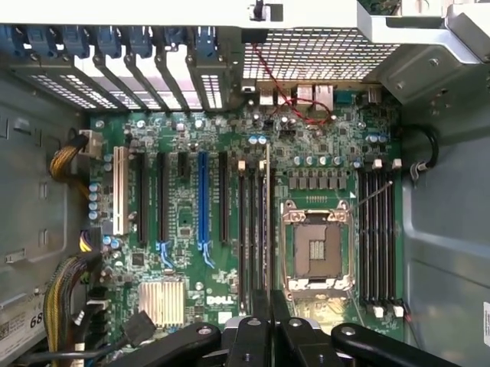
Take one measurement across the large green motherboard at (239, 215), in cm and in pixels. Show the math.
Actual size ≈ 31.9 cm
Edges: (89, 215), (400, 215)
Size in the image = 400 − 89 = 311 px
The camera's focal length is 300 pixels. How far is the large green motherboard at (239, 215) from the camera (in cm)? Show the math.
Depth = focal length × actual size / size in the image = 300 × 31.9 / 311 = 30.8 cm
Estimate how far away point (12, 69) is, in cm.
20.3
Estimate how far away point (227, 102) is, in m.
0.282
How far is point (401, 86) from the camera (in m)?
0.248
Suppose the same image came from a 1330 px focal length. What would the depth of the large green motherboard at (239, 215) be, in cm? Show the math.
Depth = focal length × actual size / size in the image = 1330 × 31.9 / 311 = 136.4 cm
